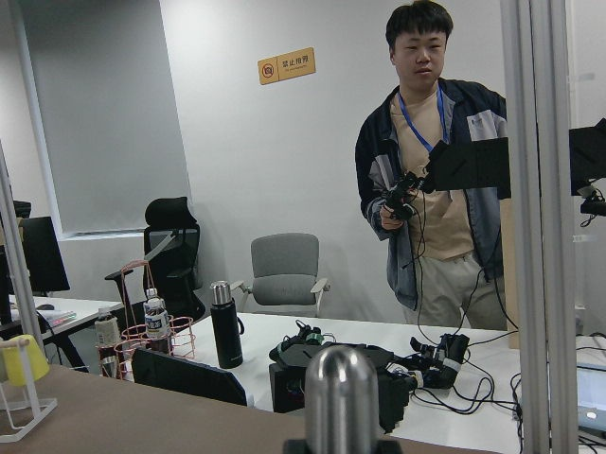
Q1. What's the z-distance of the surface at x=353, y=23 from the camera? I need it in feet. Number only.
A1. 8.3

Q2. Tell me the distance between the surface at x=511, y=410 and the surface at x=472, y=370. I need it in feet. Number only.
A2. 0.6

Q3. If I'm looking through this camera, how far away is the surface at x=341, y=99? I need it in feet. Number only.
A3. 8.6

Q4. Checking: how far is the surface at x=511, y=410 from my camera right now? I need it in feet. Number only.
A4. 2.9

